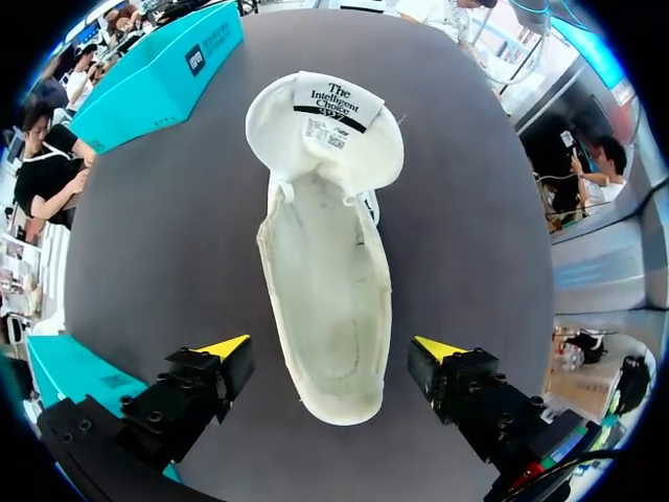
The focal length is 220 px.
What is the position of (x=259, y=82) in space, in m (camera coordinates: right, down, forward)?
(-0.126, -0.300, 0.279)

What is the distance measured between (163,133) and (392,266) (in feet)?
1.38

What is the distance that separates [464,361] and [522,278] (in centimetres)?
28.4

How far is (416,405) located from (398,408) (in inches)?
0.89

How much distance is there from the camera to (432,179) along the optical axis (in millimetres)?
255

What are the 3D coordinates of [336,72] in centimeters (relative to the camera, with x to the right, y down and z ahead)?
(0.6, -32.2, 29.0)

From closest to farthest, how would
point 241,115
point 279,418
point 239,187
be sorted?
point 279,418, point 239,187, point 241,115

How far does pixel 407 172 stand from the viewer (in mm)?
254

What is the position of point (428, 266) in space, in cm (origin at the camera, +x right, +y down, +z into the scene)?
(10.7, 1.1, 23.3)

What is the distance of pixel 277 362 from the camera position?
0.21 m

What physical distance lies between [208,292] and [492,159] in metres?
0.46

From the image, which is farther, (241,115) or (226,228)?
(241,115)

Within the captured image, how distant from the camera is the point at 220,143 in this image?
0.822 feet

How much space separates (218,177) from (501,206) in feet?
1.31

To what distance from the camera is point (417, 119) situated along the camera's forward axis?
0.28 m

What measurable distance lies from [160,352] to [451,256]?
0.38 metres

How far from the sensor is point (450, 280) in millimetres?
231

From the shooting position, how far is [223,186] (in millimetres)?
239

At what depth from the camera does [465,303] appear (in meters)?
0.23

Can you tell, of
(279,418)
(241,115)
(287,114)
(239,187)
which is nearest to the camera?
(287,114)

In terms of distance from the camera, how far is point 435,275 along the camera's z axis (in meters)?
0.23

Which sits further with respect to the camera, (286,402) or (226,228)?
(226,228)

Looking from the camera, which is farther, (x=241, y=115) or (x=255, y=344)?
(x=241, y=115)
